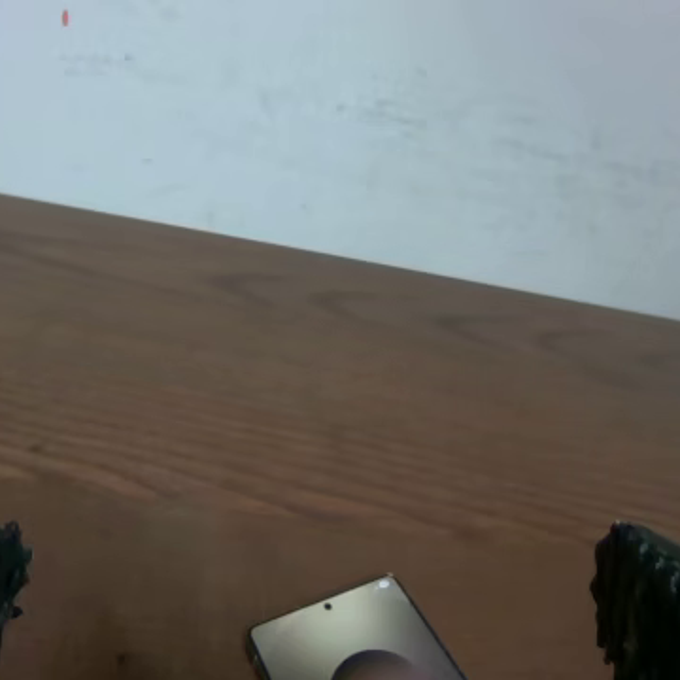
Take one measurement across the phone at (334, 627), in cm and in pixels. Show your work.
True span ≈ 7.9 cm
Edges: (252, 627), (429, 627)
Span in the image = 429 - 252 = 177 px
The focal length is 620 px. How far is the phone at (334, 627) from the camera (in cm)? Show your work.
Depth = focal length * true span / span in the image = 620 * 7.9 / 177 = 27.7 cm
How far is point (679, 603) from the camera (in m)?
0.079
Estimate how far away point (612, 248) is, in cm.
63.8
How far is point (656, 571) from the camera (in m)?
0.083
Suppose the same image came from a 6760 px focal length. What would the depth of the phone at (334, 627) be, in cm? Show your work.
Depth = focal length * true span / span in the image = 6760 * 7.9 / 177 = 301.7 cm
